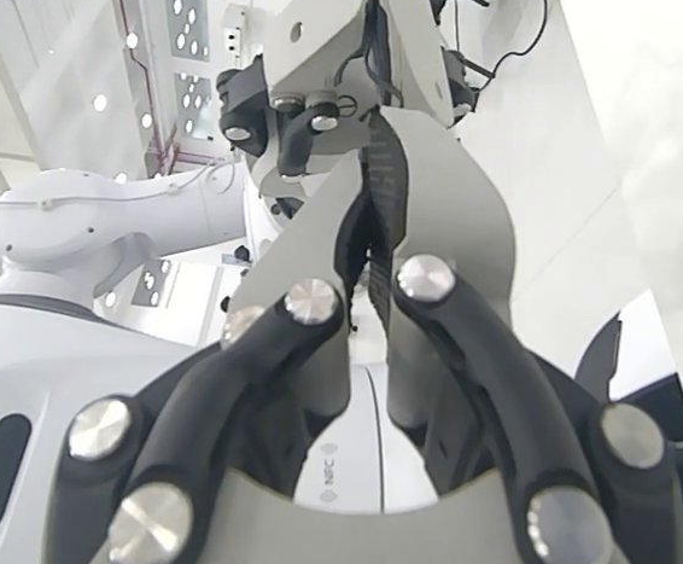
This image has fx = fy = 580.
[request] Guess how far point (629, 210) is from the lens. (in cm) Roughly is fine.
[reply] 31 cm
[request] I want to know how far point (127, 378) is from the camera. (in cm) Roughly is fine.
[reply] 47 cm
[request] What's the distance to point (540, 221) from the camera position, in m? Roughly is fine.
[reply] 2.05 m
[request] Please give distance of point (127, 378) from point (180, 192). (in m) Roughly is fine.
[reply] 0.24 m
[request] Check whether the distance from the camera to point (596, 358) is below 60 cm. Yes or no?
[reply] no
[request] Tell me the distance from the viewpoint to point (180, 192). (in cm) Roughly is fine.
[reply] 64 cm
